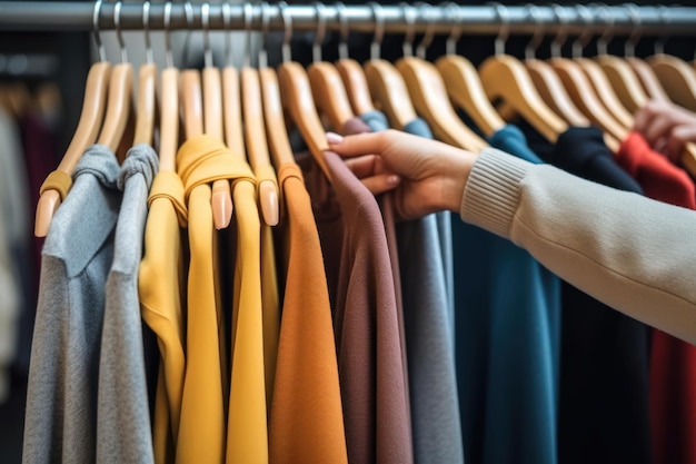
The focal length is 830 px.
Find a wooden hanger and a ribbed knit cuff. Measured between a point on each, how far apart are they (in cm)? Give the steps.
Wooden hanger: at (77, 140), depth ≈ 87.0 cm
Ribbed knit cuff: at (494, 191), depth ≈ 83.2 cm
Offset across the image ≈ 43.2 cm
Depth offset = 87.0 - 83.2 = 3.8 cm
Distance = √(offset across the image² + depth offset²) = √(43.2² + 3.8²) = 43.4 cm
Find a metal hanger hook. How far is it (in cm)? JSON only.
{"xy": [664, 36], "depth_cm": 124.4}
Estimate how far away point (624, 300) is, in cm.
76.9
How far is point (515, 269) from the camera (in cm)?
87.9
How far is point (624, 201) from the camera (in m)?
0.78
